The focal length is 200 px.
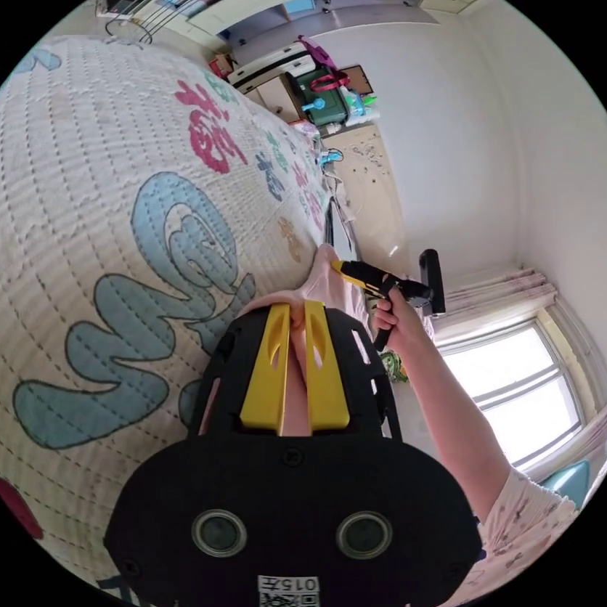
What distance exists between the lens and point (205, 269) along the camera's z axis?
148 mm

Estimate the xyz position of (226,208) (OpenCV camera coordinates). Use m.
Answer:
(-0.078, -0.098, 0.186)

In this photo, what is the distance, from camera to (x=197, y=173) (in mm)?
147

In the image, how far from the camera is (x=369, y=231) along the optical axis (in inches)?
91.17

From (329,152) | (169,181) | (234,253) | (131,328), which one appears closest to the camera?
(131,328)

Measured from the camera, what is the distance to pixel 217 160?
180 millimetres

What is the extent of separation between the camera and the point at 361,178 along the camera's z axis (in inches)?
77.10

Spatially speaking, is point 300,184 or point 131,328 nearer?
point 131,328

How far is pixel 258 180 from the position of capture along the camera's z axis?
272 mm

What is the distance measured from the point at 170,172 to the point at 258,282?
137 mm

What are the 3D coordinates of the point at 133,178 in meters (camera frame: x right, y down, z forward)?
(-0.107, -0.078, 0.085)

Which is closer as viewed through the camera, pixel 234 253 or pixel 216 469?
pixel 216 469

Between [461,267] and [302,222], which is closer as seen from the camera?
[302,222]

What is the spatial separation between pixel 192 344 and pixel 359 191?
2.409m

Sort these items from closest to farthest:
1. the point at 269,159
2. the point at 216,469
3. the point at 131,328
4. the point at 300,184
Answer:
the point at 216,469
the point at 131,328
the point at 269,159
the point at 300,184

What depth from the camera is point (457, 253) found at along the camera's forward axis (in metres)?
2.253

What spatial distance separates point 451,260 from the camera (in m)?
2.329

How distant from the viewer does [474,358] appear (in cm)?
196.3

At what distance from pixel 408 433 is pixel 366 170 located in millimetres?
2708

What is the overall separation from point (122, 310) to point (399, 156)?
2.581m

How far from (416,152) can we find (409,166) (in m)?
0.184

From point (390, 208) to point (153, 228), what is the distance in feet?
8.416

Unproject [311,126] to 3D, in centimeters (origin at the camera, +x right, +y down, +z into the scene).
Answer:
(7.6, -141.9, 127.0)
